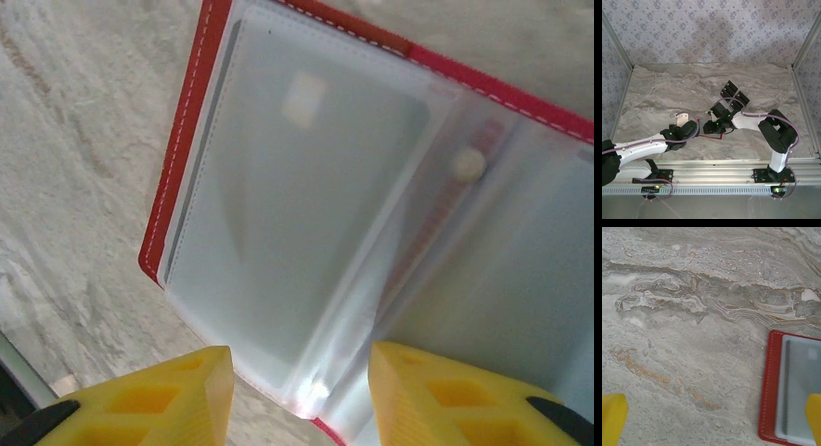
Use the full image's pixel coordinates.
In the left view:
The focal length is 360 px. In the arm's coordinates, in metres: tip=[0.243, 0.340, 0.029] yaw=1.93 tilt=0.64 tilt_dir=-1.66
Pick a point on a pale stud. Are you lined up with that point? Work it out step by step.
Pale stud: pixel (468, 164)
Spot straight below the gripper: (333, 334)
Gap right in the picture ≈ 0.033 m
Gap up in the picture ≈ 0.049 m
Picture right, in the arm's axes = (cos(yaw), sin(yaw)) = (cos(1.93), sin(1.93)) = (-0.352, 0.936)
Picture up, in the arm's axes = (-sin(yaw), cos(yaw)) = (-0.936, -0.352)
Move = gap right · picture right + gap up · picture up = 0.033 · (-0.352, 0.936) + 0.049 · (-0.936, -0.352) = (-0.057, 0.014) m
New position = tip + move = (0.243, 0.340) + (-0.057, 0.014) = (0.186, 0.354) m
Distance to move = √((-0.057)² + 0.014²) = 0.059 m
Lined up (within 0.02 m)? 0.059 ≥ 0.02, so no
